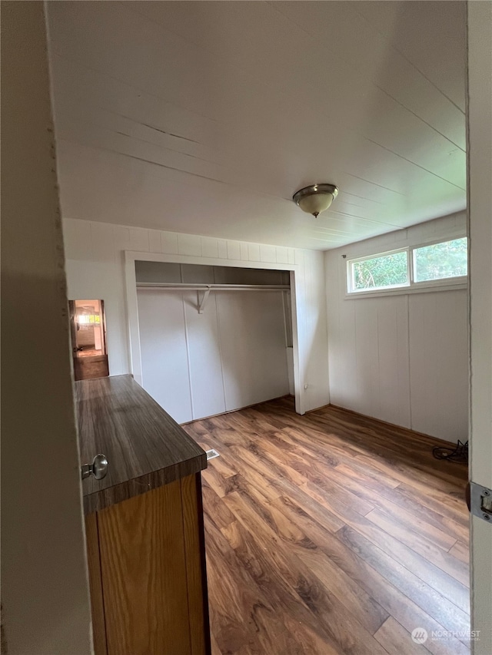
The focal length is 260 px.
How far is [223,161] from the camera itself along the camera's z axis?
1417 mm

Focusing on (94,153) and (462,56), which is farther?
(94,153)

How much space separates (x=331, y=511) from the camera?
6.29ft

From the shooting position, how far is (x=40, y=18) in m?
0.28

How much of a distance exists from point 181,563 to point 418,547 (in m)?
1.60

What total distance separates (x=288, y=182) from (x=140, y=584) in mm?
1996

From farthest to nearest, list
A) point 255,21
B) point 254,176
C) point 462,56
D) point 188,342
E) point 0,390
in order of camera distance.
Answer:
point 188,342 → point 254,176 → point 462,56 → point 255,21 → point 0,390

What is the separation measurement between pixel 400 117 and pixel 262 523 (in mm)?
2441

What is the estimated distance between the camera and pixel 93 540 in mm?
672

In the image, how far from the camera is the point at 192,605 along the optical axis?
834 mm

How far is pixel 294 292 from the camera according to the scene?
362 centimetres

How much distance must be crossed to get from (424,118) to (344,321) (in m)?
2.73

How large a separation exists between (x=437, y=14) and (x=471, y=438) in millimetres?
1151

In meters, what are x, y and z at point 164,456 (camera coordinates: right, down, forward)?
(-0.25, 0.40, 0.81)

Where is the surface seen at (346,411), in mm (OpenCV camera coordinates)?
(1424, 1200, 3736)

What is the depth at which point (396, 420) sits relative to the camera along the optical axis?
3.20 metres

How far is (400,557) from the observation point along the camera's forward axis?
1542mm

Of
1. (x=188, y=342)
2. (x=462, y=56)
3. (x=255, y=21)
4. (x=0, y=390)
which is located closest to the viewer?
(x=0, y=390)

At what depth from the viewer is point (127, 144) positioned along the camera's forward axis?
125 cm

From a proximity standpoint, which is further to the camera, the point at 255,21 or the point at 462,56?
the point at 462,56

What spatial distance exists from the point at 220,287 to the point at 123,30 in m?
2.67

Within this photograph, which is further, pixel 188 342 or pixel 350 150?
pixel 188 342

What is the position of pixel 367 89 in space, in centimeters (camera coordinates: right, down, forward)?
(46, -90, 99)
